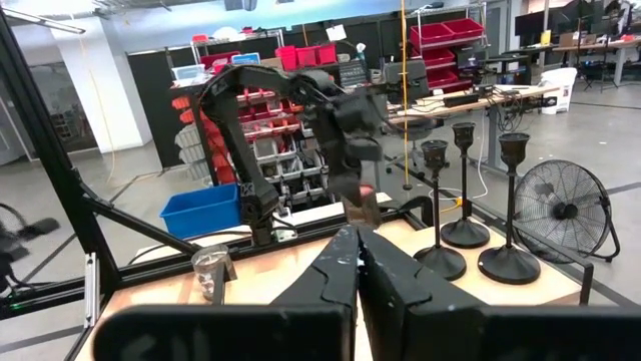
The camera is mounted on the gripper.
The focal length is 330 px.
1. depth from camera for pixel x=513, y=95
about 2.65 m
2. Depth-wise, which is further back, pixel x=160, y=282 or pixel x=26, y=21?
pixel x=26, y=21
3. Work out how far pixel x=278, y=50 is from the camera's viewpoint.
about 2.32 m
